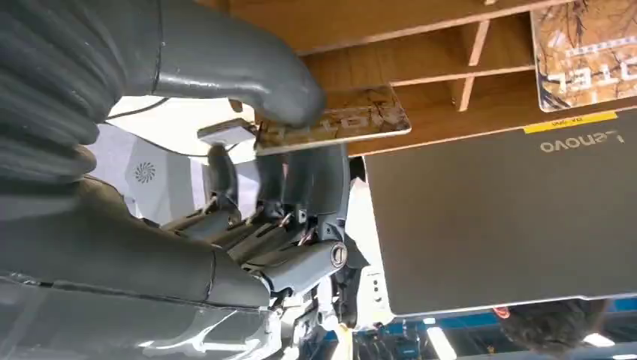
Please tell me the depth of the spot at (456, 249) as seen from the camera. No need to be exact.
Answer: ~10in
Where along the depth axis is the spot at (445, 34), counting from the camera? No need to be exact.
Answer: ~6in
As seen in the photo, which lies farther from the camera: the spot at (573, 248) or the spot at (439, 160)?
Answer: The spot at (439, 160)
